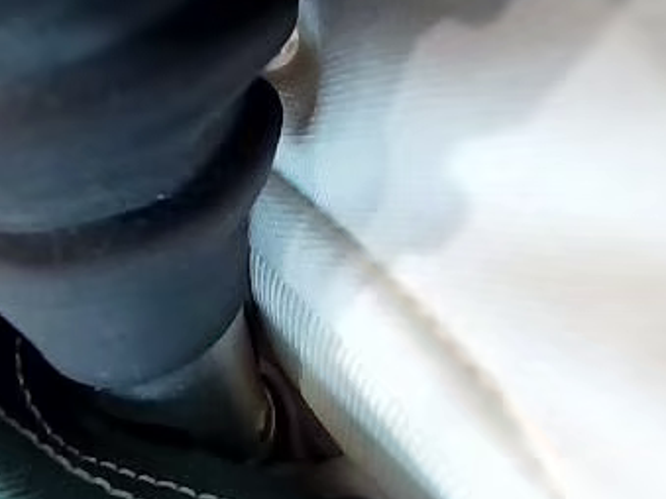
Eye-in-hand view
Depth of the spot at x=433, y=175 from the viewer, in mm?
72 mm.

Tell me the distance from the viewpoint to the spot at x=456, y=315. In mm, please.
74 mm.

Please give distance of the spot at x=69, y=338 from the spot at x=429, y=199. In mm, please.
45 mm.

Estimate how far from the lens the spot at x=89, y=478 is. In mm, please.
75 mm.

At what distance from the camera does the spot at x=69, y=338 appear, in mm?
68 mm.

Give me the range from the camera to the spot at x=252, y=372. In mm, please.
89 mm.

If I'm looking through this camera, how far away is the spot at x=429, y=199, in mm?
73 mm.

